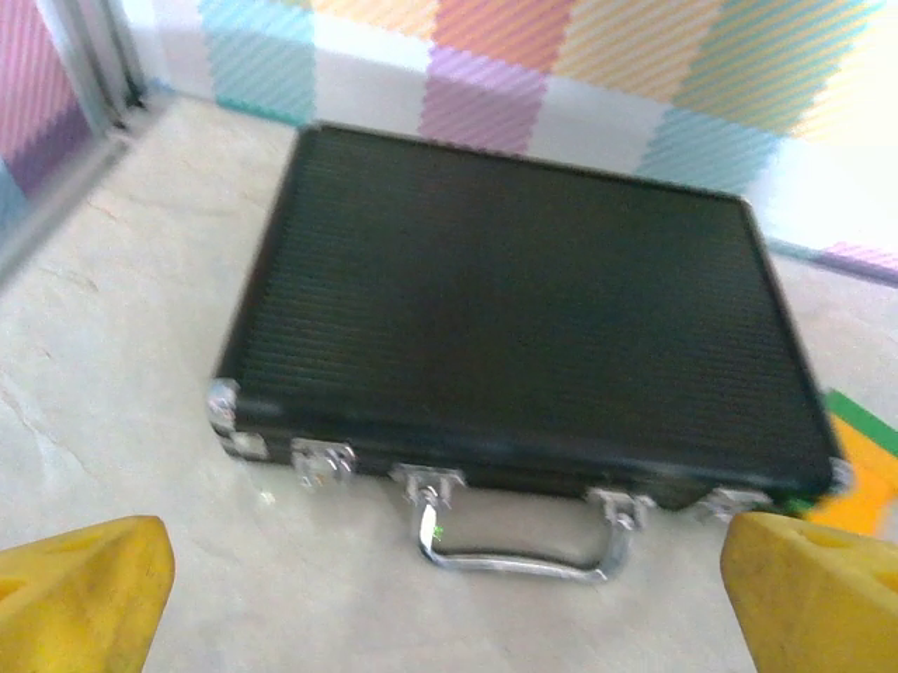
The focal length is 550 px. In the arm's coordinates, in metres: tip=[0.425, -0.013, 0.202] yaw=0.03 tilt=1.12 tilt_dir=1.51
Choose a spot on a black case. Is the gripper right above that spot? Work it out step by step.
Black case: at (519, 323)
Spot straight below the gripper: (385, 653)
Gap right in the image ~ 0.057 m
Gap up in the image ~ 0.141 m
Image right, in the arm's axes = (cos(yaw), sin(yaw)) = (cos(0.03), sin(0.03)) = (1.000, 0.030)
Image up, in the arm's axes = (-sin(yaw), cos(yaw)) = (-0.030, 1.000)
Move = gap right * image right + gap up * image up = 0.057 * (1.000, 0.030) + 0.141 * (-0.030, 1.000) = (0.053, 0.143) m
Target = tip + move = (0.425, -0.013) + (0.053, 0.143) = (0.478, 0.130) m
Distance to move = sqrt(0.053**2 + 0.143**2) = 0.153 m
Lined up (within 0.02 m)? 0.153 >= 0.02, so no
